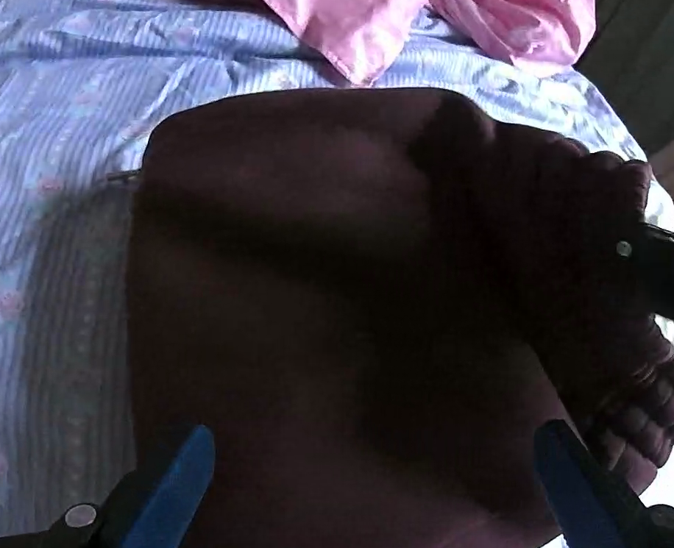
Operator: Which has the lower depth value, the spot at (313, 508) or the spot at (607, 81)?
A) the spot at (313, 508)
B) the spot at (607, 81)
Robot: A) the spot at (313, 508)
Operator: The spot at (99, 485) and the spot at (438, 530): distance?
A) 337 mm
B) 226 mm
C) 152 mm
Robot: C) 152 mm
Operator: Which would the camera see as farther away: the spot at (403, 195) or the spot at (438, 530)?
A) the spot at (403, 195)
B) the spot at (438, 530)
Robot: A) the spot at (403, 195)
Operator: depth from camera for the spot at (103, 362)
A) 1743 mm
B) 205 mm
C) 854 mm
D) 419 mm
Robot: B) 205 mm
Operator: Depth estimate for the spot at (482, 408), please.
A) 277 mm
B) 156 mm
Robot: B) 156 mm
